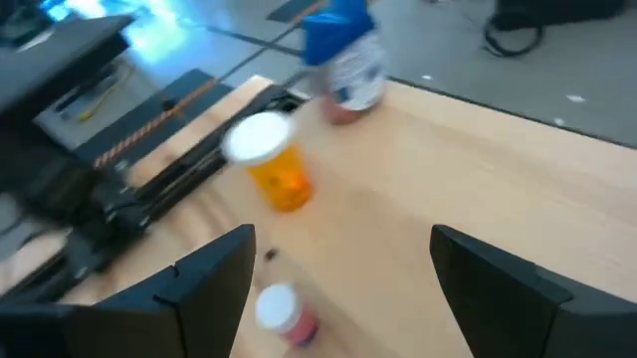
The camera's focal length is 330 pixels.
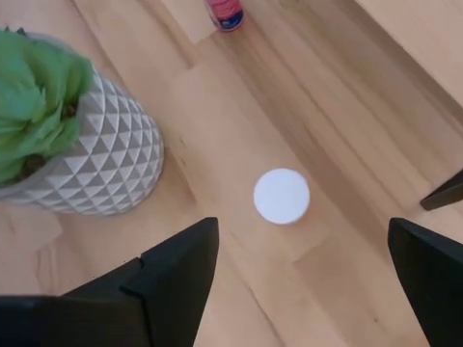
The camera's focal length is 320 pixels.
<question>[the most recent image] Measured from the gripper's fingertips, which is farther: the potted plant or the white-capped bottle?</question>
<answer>The potted plant.</answer>
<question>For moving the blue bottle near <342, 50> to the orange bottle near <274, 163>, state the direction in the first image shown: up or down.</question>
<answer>Down.</answer>
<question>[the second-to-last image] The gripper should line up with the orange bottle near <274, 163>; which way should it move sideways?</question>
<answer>Left.</answer>
